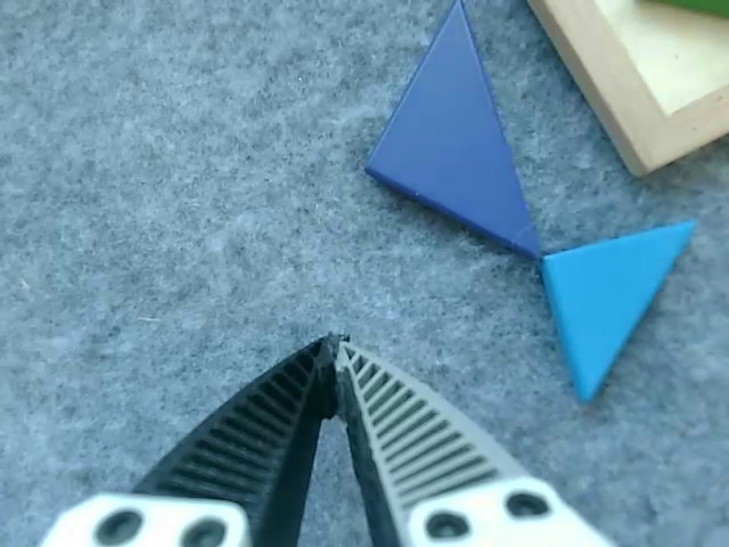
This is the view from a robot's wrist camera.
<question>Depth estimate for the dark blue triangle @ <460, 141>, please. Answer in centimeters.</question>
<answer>Roughly 12.2 centimeters.</answer>
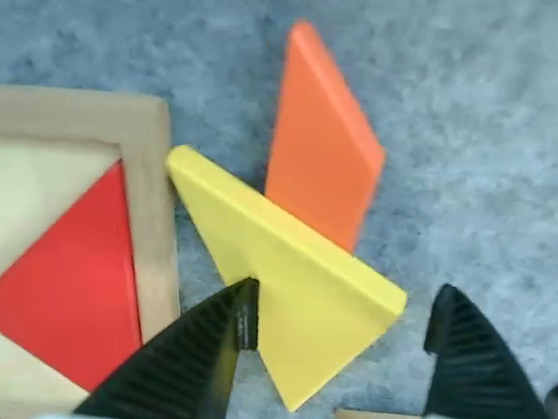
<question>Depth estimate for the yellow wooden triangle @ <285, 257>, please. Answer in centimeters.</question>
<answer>Roughly 10.9 centimeters.</answer>
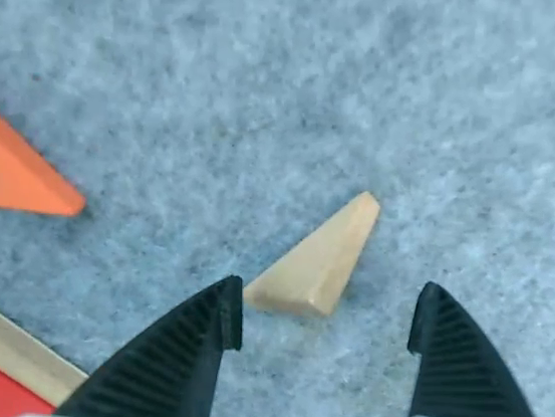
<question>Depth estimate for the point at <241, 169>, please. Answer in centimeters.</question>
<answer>Roughly 12.0 centimeters.</answer>
